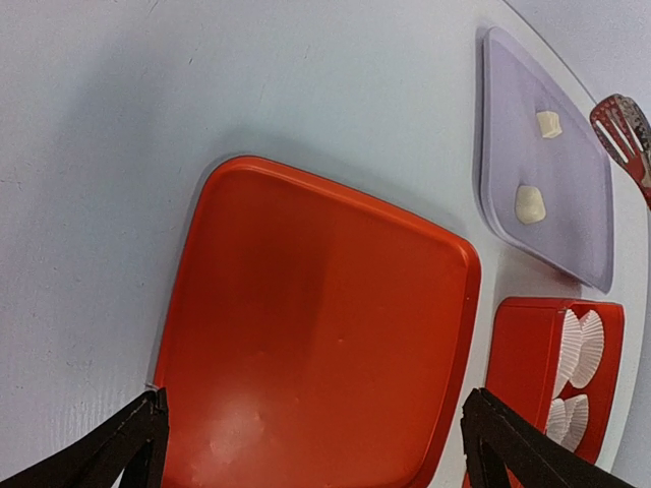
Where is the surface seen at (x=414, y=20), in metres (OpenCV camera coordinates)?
(0.080, -0.176, 0.234)

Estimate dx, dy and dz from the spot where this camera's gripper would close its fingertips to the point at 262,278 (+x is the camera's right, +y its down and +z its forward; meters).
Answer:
(-0.025, -0.033, 0.073)

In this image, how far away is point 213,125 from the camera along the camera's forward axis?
163 millimetres

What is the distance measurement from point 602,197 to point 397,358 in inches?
16.16

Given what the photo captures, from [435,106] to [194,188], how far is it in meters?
0.178

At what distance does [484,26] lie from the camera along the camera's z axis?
28.1 centimetres

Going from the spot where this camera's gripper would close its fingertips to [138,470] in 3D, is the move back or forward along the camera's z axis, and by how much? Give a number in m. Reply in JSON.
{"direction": "back", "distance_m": 0.018}

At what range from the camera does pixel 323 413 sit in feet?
0.566

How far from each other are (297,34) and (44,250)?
18.4 cm

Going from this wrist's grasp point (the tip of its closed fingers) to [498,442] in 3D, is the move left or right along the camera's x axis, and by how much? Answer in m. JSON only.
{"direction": "right", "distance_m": 0.047}

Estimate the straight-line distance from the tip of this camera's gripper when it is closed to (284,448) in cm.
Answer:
9.2

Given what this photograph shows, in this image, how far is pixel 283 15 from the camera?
185 millimetres

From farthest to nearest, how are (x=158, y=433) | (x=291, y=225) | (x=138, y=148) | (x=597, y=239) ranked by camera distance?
(x=597, y=239) → (x=291, y=225) → (x=138, y=148) → (x=158, y=433)

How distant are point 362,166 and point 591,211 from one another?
34.9cm

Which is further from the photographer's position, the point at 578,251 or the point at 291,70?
the point at 578,251

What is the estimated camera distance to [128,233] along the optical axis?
0.143 meters

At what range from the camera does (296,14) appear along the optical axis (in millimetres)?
189

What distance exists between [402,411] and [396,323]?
0.192ft

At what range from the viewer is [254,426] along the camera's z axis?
0.156 m

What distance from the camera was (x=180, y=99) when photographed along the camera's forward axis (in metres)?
0.157

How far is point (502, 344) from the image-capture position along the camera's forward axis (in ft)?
0.739

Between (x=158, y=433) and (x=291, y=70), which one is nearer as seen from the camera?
(x=158, y=433)

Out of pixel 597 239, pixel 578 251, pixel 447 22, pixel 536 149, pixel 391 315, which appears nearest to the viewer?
pixel 391 315

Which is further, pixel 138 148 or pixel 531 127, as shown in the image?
pixel 531 127

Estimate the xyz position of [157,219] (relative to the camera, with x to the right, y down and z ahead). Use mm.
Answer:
(-73, -9, 149)

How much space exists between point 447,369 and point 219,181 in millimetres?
186

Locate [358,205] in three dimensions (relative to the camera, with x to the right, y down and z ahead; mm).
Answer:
(24, -18, 191)
